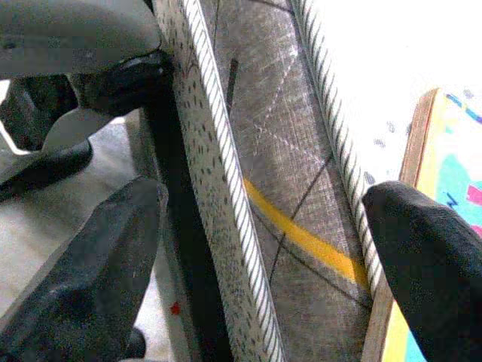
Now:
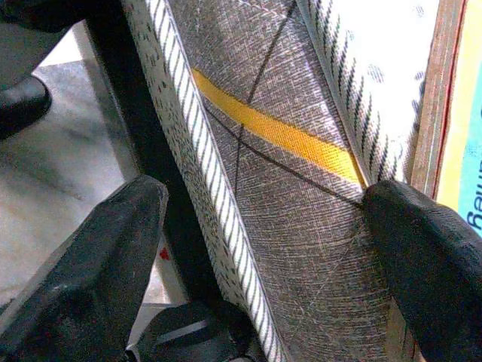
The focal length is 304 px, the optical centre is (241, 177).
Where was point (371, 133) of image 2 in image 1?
hidden
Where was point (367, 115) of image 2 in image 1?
hidden
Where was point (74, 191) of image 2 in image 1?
hidden
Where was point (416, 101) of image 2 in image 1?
hidden
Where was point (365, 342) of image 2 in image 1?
out of view
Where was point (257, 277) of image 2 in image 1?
[282, 358]
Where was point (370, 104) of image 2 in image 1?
hidden
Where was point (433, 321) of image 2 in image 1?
on the gripper
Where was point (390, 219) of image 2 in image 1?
on the gripper
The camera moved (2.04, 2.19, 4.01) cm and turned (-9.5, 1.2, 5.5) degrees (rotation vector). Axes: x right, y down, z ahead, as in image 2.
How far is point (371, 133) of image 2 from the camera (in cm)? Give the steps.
Match in image 1: hidden, so can't triangulate
Depth by eye ≈ 10.1 cm
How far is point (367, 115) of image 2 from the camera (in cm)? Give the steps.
Match in image 1: hidden, so can't triangulate
Depth by eye ≈ 10.0 cm
